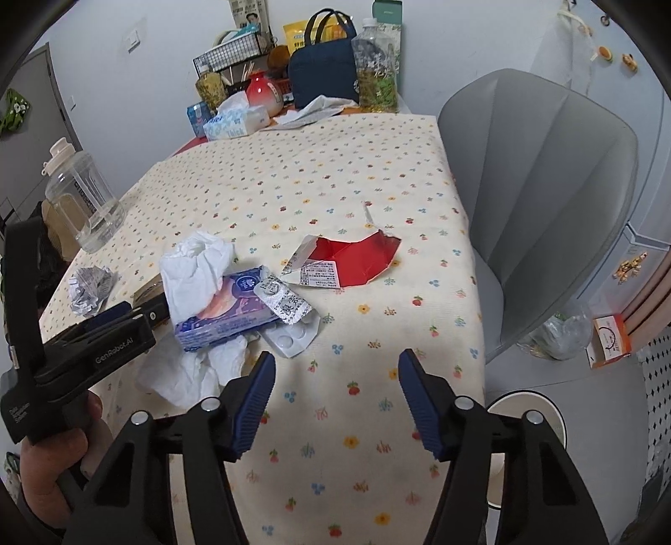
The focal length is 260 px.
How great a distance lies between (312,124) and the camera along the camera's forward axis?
16.89 inches

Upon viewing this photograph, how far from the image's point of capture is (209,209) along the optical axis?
0.29m

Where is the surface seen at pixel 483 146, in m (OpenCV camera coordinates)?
(0.329, -0.314, 0.439)

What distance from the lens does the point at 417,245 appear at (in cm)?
20.5

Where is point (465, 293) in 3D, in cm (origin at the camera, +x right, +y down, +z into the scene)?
(9.5, 0.4, 17.2)

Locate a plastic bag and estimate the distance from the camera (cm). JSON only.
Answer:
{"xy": [553, 336], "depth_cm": 64.6}

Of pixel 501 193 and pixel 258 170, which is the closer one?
pixel 258 170

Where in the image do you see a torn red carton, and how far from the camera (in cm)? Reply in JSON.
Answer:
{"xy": [347, 261], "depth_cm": 20.2}

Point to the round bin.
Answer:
(544,405)

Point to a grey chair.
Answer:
(545, 180)

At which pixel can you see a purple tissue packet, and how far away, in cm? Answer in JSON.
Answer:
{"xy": [227, 313], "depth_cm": 14.6}

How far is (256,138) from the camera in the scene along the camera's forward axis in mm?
443

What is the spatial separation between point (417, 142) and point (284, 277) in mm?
311

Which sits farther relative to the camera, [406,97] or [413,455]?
[406,97]

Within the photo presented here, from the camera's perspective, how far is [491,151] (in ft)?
1.41

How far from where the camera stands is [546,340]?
2.251ft

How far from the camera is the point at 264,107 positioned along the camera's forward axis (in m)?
0.47

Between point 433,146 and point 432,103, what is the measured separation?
635 mm

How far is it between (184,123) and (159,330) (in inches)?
45.08

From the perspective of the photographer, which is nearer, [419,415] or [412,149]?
[419,415]

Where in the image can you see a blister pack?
(289, 323)

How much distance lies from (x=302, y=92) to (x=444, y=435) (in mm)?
688

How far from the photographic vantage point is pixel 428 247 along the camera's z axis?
0.663ft
